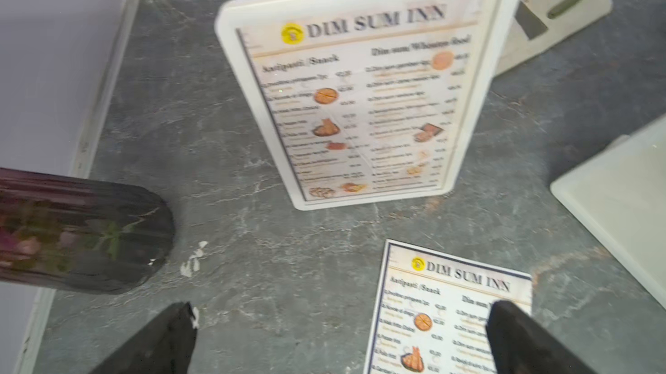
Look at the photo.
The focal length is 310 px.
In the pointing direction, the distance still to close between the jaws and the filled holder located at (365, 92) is 6 inches.
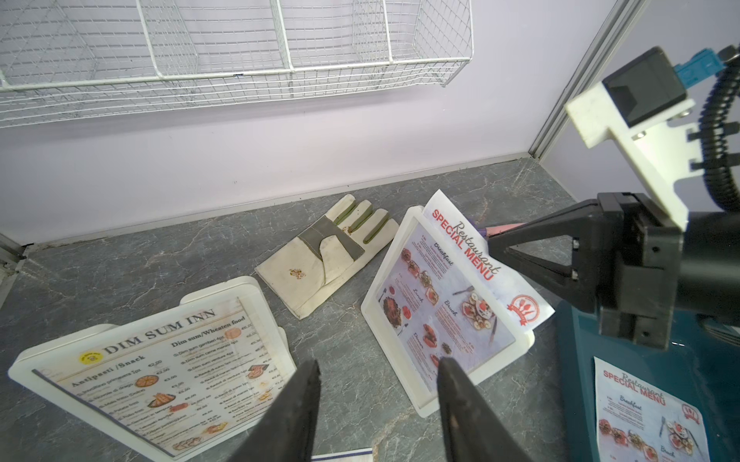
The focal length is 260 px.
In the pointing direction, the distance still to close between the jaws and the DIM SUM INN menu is 4 inches.
